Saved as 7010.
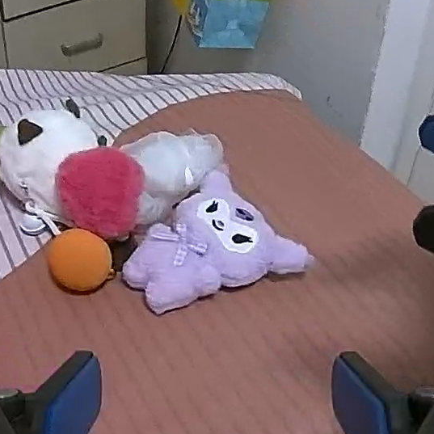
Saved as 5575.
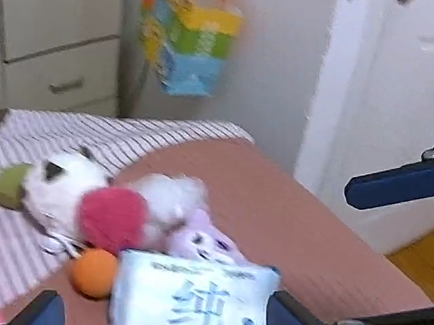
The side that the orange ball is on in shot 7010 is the left.
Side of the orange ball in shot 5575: left.
